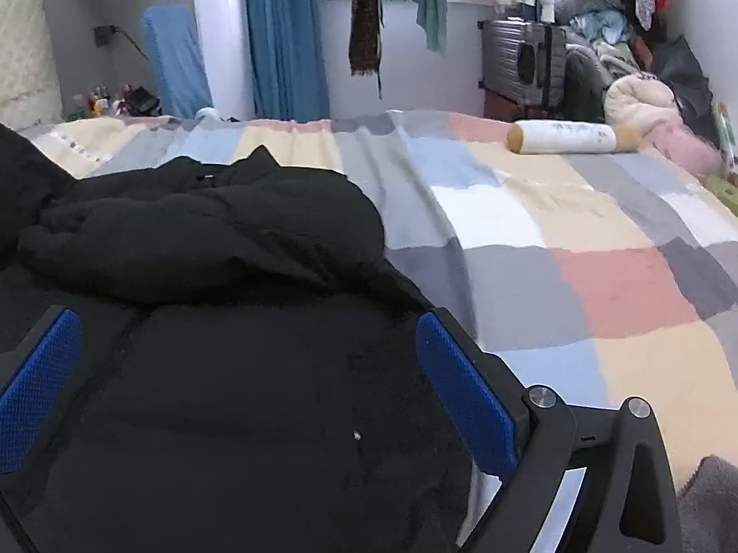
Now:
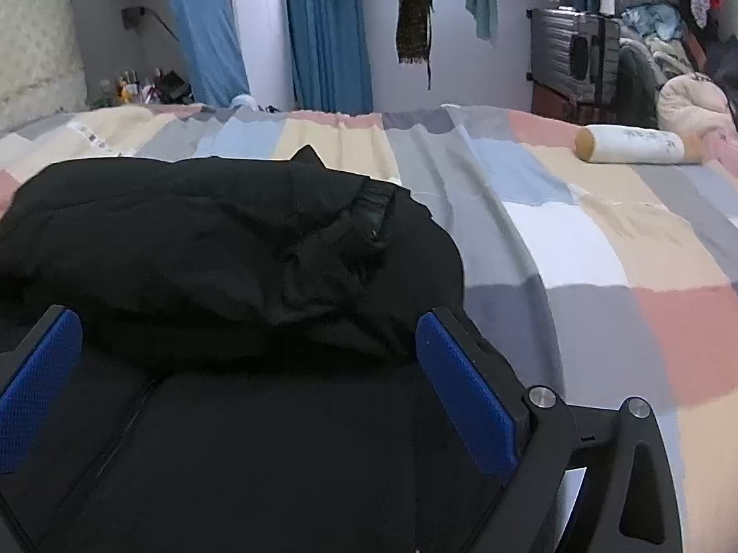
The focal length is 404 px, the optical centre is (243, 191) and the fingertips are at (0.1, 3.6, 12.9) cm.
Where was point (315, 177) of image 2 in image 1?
[269, 172]
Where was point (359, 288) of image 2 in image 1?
[309, 257]
